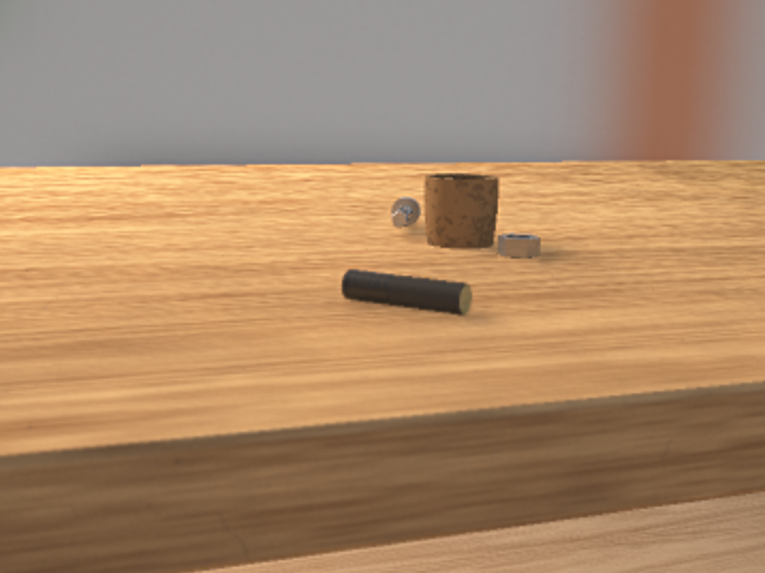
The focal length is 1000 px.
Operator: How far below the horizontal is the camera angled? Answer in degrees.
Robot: 11°
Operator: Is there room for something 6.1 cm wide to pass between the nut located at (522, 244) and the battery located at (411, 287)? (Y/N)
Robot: Y
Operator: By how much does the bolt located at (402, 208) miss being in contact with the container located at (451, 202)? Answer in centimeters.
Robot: 1.8 cm
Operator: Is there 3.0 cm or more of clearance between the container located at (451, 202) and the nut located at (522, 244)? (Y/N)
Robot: N
